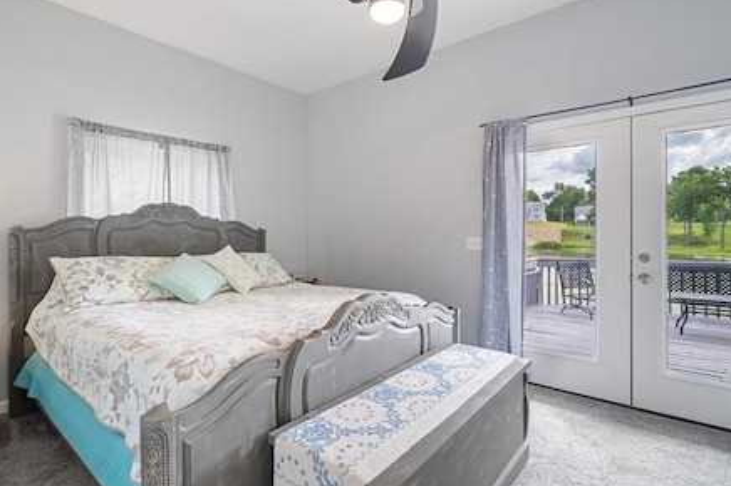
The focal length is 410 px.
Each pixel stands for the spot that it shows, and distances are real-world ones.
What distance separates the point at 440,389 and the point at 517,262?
1740mm

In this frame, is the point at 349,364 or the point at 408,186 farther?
the point at 408,186

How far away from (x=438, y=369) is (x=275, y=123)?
350cm

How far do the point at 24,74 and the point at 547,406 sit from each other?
4469 mm

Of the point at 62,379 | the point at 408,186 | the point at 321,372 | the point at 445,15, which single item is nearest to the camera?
the point at 321,372

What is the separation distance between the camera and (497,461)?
1.87 m

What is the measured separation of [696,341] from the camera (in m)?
2.68

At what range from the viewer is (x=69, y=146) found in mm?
3051

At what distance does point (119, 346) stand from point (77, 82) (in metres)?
2.46

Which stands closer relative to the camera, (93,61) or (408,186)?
(93,61)

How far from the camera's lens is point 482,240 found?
3.48m

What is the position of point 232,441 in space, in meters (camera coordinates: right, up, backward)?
(-0.48, -0.71, -1.44)

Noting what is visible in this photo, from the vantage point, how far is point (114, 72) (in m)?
3.32

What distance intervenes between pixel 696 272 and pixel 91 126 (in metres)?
4.47

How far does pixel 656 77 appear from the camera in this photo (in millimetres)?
2776

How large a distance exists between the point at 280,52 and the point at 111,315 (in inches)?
109

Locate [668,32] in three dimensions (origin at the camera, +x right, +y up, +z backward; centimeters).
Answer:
(202, 141, -273)

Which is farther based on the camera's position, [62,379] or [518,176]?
[518,176]

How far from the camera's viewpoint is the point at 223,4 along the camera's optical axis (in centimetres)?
303

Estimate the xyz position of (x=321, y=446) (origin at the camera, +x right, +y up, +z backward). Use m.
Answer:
(-0.15, -0.68, -1.35)

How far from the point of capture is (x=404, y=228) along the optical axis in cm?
411

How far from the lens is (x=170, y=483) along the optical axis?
4.10 feet

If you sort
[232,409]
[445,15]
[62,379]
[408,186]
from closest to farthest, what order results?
[232,409] → [62,379] → [445,15] → [408,186]
